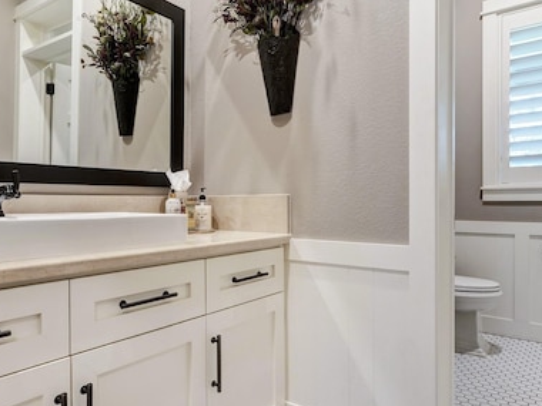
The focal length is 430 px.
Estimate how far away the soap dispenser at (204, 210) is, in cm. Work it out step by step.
Endpoints: (202, 187), (204, 233)
Actual size ≈ 19.3 cm
Apparent size = √((204 - 202)² + (233 - 187)²) = 46 px
Distance = focal length × actual size / apparent size = 430 × 19.3 / 46 = 180.4 cm
